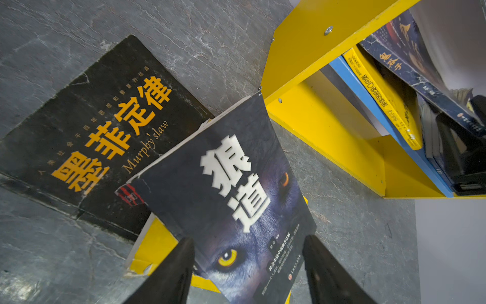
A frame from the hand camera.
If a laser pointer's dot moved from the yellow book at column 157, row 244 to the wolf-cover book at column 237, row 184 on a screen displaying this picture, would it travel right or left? right
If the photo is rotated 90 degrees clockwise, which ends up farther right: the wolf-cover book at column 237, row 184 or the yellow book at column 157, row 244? the wolf-cover book
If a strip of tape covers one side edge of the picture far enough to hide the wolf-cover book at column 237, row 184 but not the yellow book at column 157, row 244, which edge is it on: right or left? right
